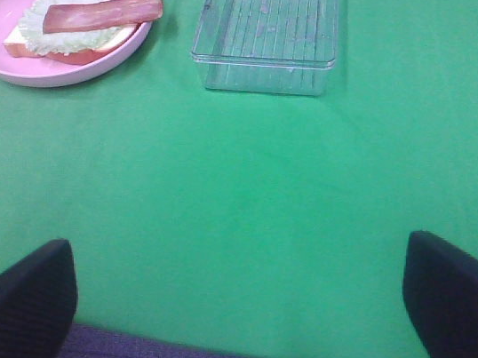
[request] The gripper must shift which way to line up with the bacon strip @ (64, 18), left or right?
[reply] left
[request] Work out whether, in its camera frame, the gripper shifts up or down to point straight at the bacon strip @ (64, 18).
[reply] up
